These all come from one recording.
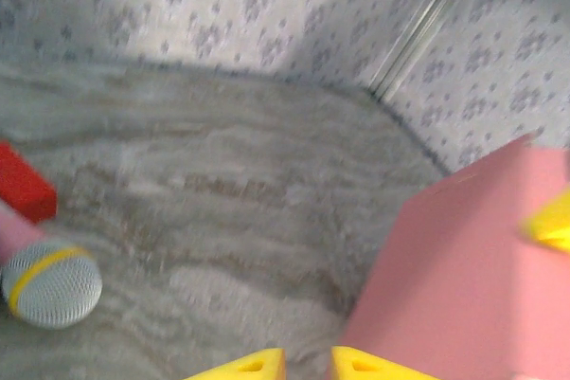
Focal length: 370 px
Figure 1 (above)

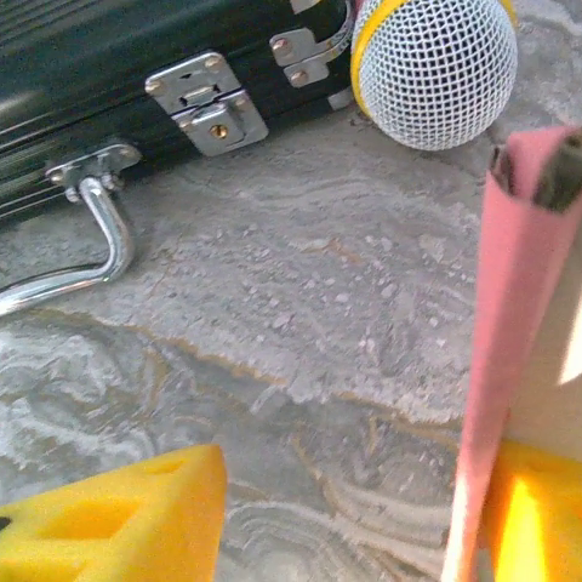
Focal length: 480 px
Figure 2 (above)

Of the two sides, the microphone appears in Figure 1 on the left.
